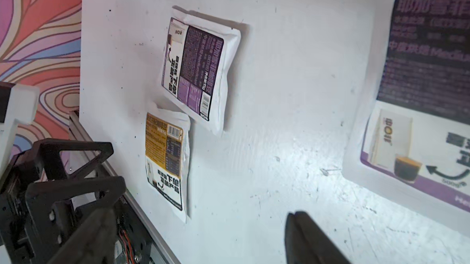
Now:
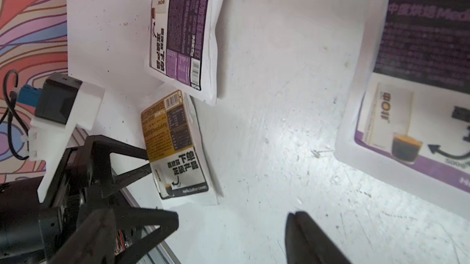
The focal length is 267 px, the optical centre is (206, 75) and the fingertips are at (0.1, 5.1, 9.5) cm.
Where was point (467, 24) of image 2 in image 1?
[456, 63]
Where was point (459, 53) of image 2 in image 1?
[450, 86]
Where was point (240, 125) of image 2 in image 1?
[252, 144]
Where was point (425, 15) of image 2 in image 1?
[420, 53]
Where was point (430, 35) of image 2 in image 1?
[425, 70]
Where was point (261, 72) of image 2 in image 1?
[273, 96]
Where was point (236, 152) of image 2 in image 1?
[248, 169]
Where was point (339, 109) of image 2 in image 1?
[346, 132]
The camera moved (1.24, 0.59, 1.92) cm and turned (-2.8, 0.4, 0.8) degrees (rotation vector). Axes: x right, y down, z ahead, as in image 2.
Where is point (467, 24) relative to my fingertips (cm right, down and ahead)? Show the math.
Match in image 1: (456, 63)
Lens distortion: small, but non-square pixels can throw off triangulation
Depth by eye ≈ 11.0 cm
Right of the camera = (x - centre x) × depth / focal length = (467 - 206) × 11.0 / 267 = 10.8 cm
Down from the camera = (y - centre y) × depth / focal length = (24 - 75) × 11.0 / 267 = -2.1 cm
Offset = (right, down, depth) - fingertips = (10.8, -2.1, 11.0) - (0.1, 5.1, 9.5) = (10.7, -7.2, 1.5) cm
Between the fingers? no
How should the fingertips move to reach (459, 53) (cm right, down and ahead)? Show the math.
Match in image 1: (450, 86)
Lens distortion: small, but non-square pixels can throw off triangulation
Depth by eye ≈ 11.5 cm
Right of the camera = (x - centre x) × depth / focal length = (459 - 206) × 11.5 / 267 = 10.9 cm
Down from the camera = (y - centre y) × depth / focal length = (53 - 75) × 11.5 / 267 = -0.9 cm
Offset = (right, down, depth) - fingertips = (10.9, -0.9, 11.5) - (0.1, 5.1, 9.5) = (10.8, -6.0, 2.0) cm
Between the fingers? no
